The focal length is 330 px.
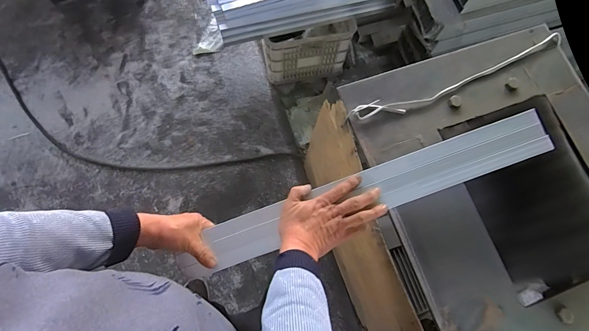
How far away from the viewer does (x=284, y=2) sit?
1.212m

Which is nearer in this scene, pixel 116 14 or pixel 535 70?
pixel 535 70

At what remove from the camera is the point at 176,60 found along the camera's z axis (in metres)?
1.596

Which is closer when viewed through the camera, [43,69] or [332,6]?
[332,6]

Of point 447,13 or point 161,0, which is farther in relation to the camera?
point 161,0

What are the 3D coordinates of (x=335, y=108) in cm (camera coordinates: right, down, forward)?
(9.2, -12.6, 74.1)

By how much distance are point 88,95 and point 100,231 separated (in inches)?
52.61

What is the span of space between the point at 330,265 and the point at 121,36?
1447 millimetres

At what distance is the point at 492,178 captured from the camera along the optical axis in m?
0.669

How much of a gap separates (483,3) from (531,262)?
93.5 centimetres

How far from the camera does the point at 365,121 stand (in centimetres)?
67.8

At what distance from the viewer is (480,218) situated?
67.2cm

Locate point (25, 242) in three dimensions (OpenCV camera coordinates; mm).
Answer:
(-314, 89, 390)

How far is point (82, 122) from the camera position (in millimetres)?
1507

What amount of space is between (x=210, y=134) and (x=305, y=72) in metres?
0.515

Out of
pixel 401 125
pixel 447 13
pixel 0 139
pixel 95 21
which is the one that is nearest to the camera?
pixel 401 125

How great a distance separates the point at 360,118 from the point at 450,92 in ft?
0.677

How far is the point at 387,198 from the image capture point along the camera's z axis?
0.592 meters

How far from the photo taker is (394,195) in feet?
1.945

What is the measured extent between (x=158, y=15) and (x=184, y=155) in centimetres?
75.1

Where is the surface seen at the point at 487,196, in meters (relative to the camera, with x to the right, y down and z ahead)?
(0.386, 0.063, 0.669)

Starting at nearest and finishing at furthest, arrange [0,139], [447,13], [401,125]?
1. [401,125]
2. [447,13]
3. [0,139]

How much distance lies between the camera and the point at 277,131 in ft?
5.071
